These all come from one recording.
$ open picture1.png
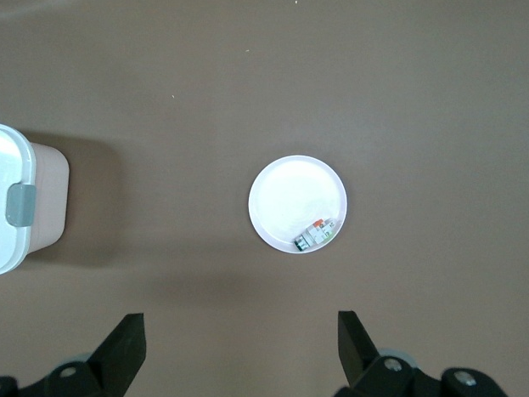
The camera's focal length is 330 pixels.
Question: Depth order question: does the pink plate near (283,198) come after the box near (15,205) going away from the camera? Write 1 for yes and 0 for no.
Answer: 1

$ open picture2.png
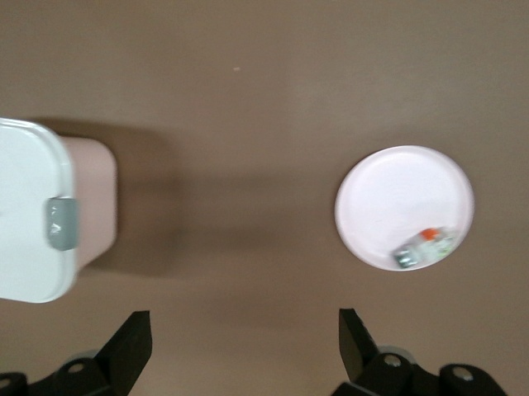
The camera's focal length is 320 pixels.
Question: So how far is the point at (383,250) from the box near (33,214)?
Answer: 48.3 cm

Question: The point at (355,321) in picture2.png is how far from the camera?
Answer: 13.3 cm

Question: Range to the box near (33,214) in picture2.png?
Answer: 39.2 cm

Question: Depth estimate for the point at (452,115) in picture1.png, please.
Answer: 62.1 cm

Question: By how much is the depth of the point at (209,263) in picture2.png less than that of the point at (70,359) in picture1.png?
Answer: 13.0 cm

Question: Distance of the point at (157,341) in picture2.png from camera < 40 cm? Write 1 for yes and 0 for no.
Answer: 0

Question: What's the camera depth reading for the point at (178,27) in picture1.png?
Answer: 63.4 cm

